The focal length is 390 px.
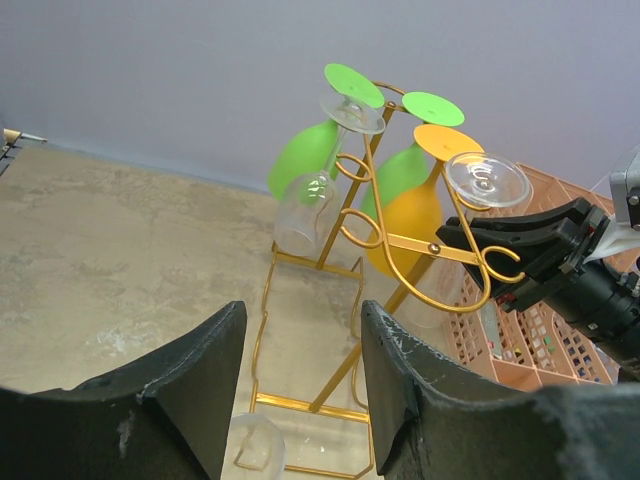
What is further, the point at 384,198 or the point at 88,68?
the point at 88,68

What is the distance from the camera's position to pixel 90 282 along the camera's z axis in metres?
0.522

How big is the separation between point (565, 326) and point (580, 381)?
159 millimetres

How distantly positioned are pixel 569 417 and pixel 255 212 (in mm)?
723

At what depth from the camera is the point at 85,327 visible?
479mm

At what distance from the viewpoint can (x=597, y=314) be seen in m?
0.298

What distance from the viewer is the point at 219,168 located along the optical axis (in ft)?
2.521

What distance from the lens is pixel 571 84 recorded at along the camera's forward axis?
719 mm

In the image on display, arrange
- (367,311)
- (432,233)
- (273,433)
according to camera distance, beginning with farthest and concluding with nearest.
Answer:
1. (432,233)
2. (273,433)
3. (367,311)

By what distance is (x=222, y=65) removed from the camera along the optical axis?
63.1 centimetres

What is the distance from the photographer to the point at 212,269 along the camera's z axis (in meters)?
0.609

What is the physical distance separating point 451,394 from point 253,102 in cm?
68.8

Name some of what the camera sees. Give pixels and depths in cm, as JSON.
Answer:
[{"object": "rack", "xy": [400, 245], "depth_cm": 26.9}]

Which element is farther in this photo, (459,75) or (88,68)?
(459,75)

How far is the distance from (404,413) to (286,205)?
38.5 centimetres

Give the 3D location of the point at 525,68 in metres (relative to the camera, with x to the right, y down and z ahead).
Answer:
(0.359, -0.313, 0.689)

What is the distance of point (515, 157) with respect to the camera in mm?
829

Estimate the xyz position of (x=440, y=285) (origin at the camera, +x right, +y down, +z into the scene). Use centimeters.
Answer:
(22.4, 8.2, 75.4)
